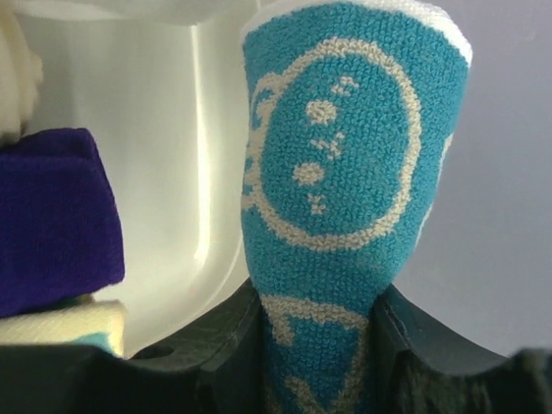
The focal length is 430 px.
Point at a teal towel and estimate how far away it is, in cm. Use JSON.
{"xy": [358, 54], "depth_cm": 9.4}
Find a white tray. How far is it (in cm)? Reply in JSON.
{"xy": [143, 78], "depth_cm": 22.3}
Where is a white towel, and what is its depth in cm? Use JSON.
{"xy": [179, 0], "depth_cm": 16.2}
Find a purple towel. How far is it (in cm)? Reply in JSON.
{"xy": [11, 235], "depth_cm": 14.8}
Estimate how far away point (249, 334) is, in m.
0.082
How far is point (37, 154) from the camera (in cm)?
15.7
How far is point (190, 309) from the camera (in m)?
0.285
